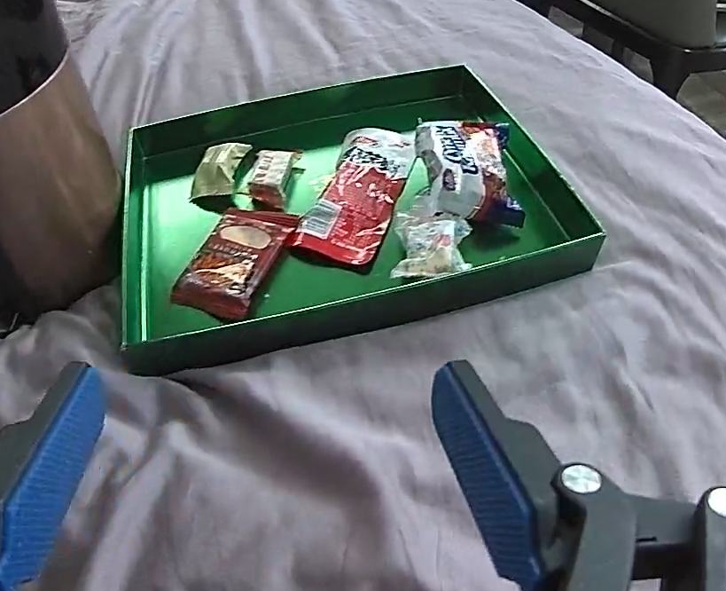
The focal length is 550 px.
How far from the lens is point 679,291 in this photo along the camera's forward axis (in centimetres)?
32.2

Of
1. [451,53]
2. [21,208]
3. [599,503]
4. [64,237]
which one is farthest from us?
[451,53]

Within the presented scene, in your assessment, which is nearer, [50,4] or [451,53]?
[50,4]

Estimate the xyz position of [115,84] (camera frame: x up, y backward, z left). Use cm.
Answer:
(21.0, -47.9, 24.5)

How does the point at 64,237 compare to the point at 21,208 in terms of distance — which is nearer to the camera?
the point at 21,208

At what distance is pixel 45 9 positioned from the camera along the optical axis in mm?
225

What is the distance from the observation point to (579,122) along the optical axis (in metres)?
0.424

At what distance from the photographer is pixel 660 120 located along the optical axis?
0.435m

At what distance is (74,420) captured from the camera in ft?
0.304

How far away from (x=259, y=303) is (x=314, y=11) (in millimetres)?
417

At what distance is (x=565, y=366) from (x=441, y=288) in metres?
0.085

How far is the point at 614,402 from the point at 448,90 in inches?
12.16

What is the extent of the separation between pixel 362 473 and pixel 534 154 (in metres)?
0.260

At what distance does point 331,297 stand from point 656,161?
291 mm

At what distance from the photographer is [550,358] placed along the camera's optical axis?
296 millimetres

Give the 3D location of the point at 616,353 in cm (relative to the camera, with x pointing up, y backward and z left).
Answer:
(-3.7, -29.7, -15.0)

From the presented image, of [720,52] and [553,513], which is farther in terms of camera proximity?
[720,52]

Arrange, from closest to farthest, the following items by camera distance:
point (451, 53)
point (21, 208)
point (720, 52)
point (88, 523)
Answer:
point (88, 523) → point (21, 208) → point (451, 53) → point (720, 52)

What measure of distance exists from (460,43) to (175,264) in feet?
1.233

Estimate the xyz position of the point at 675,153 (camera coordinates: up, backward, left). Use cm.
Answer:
(10.8, -40.2, -27.2)

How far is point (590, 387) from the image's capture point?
285mm

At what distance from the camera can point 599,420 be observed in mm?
274

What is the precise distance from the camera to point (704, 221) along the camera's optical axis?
355 mm
